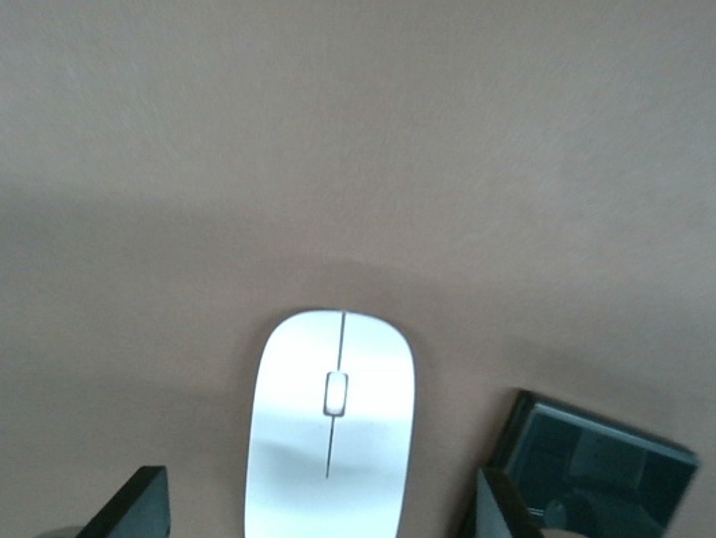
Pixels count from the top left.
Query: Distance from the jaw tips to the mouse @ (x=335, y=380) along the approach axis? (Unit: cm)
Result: Around 1.5 cm to go.
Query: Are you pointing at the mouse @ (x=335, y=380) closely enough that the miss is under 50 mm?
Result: yes
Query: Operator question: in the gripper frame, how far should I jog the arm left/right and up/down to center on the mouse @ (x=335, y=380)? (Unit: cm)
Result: It's 0.3 cm right and 3.6 cm up.
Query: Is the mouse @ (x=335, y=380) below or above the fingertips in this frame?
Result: In the frame, the mouse @ (x=335, y=380) is above the fingertips.
